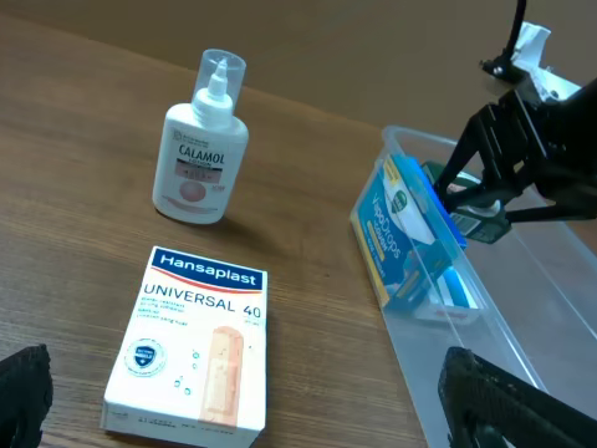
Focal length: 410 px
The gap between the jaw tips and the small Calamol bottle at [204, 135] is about 217 mm.
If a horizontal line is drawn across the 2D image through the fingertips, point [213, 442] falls below it.
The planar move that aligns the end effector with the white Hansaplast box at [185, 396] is 31 mm to the left and 95 mm down.
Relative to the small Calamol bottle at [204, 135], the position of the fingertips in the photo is lower.
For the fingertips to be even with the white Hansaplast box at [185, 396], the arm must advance 73 mm.
